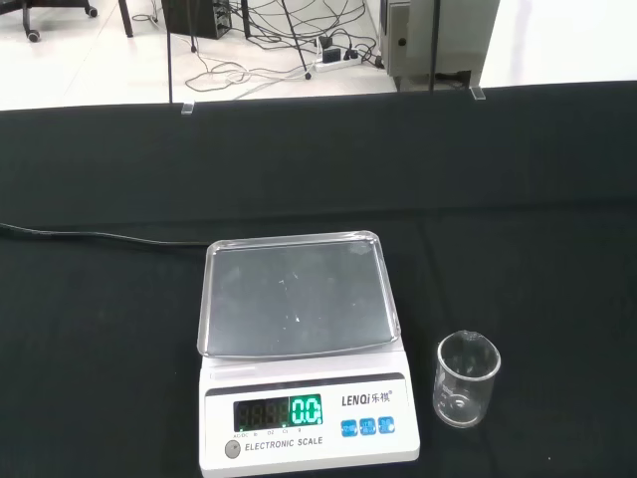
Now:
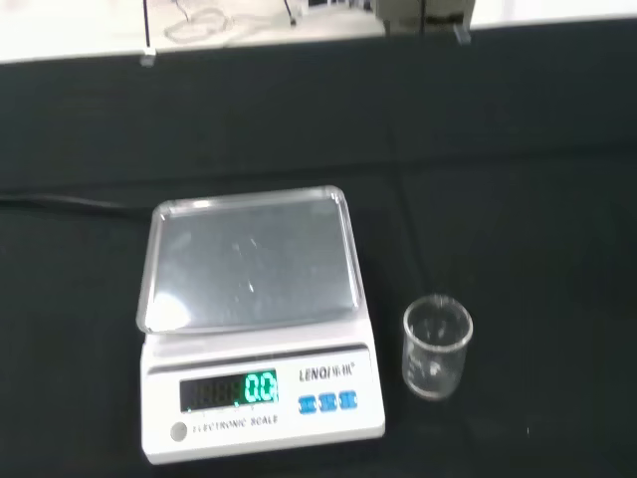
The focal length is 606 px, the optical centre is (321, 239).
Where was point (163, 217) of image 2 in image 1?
[215, 254]
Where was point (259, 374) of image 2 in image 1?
[304, 399]
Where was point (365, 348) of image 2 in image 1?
[402, 377]
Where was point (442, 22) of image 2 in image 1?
[449, 78]
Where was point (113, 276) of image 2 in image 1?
[164, 307]
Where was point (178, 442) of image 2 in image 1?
[232, 459]
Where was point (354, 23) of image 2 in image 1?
[367, 78]
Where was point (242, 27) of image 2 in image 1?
[259, 80]
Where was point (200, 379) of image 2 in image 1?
[253, 402]
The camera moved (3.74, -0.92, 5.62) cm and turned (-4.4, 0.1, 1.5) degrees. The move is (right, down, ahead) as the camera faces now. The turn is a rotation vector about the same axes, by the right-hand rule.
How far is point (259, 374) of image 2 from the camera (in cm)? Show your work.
Match in image 1: (304, 399)
Lens distortion: small
Without the rotation = (304, 399) rotated by (4.4, -0.1, -1.5) degrees = (307, 351)
Shift in x = 307 - 259 = 48 px
Pixels from centre = 307 - 321 = -14 px
Depth = (focal length * move right - pixels from centre * move ahead) / shift = (606 * 3.74 - (-14) * 5.62) / 48 = (2266.44 - (-78.68)) / 48 = 2345.12 / 48 = 48.9 cm
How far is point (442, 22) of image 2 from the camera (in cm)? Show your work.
Match in image 1: (449, 78)
Lens distortion: small
Without the rotation = (449, 78) rotated by (4.4, -0.1, -1.5) degrees = (446, 24)
Shift in x = 446 - 442 = 4 px, too small to triangulate
Estimated depth ≈ 250.5 cm
